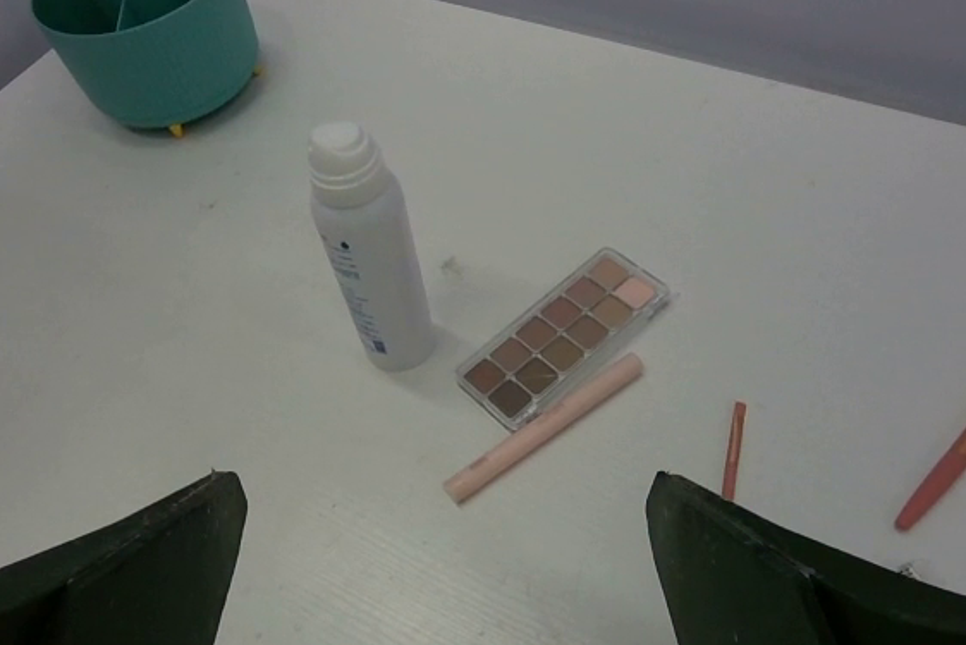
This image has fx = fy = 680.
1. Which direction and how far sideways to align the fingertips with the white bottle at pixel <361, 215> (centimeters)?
3.6 cm left.
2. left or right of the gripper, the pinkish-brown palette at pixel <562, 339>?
I'm going with right.
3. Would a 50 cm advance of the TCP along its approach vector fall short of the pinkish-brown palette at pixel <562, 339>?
no
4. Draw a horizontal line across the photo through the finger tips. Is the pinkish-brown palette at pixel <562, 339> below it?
No.
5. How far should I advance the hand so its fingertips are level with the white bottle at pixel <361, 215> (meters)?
0.171 m in the pointing direction.
